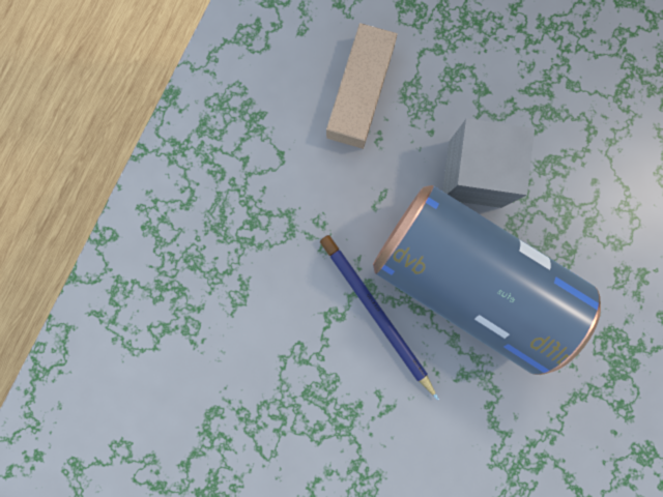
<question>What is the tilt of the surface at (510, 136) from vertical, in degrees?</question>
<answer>90</answer>
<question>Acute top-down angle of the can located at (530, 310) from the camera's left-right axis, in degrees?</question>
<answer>33</answer>
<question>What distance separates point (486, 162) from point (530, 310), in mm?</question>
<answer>94</answer>
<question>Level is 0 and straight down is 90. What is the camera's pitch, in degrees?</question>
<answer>85</answer>
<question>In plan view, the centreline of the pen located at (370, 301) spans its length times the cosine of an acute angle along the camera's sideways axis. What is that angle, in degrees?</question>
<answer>55</answer>
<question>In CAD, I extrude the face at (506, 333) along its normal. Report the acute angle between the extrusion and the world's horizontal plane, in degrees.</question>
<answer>44</answer>
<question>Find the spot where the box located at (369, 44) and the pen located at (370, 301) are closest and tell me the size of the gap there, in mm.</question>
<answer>67</answer>
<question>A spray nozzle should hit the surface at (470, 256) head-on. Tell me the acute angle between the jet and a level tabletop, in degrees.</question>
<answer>88</answer>
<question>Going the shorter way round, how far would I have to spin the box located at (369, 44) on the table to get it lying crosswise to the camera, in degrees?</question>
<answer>73</answer>
